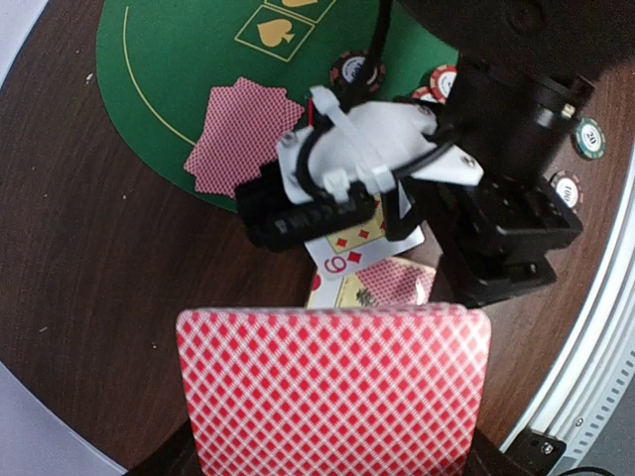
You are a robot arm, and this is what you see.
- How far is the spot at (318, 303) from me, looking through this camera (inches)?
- ~9.0 in
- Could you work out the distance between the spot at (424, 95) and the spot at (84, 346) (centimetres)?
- ~37.9 cm
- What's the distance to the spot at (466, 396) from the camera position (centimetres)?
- ~6.1 cm
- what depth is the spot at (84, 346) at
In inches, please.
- ~10.2 in
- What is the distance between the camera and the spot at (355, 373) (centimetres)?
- ~6.1 cm
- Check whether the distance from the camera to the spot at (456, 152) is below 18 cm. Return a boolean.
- true
